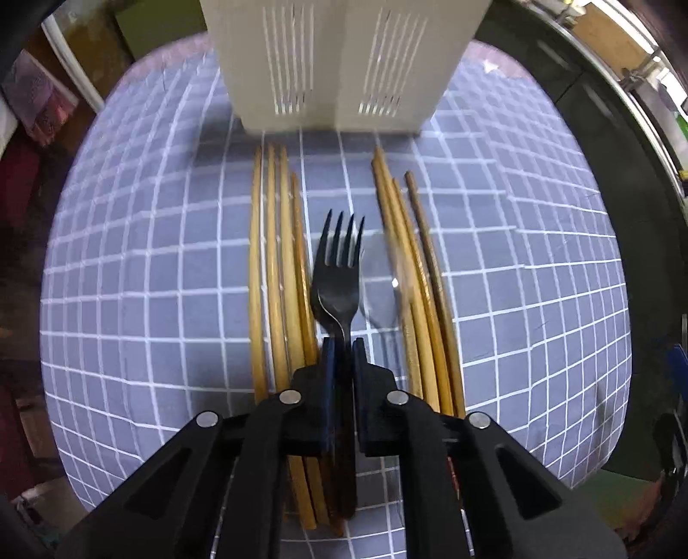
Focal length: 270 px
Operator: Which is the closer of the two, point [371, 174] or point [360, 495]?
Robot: Looking at point [371, 174] and point [360, 495], the camera sits closer to point [360, 495].
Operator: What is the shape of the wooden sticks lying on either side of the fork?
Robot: The wooden sticks are long, thin and straight.
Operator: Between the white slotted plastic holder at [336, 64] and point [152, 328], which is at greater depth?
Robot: Out of the white slotted plastic holder at [336, 64] and point [152, 328], the one further from the camera is point [152, 328].
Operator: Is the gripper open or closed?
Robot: Nearly closed.
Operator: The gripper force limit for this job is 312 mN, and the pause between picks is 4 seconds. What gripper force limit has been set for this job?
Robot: 312 mN.
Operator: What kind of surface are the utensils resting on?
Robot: They are resting on a blue-grey surface with a white grid pattern.
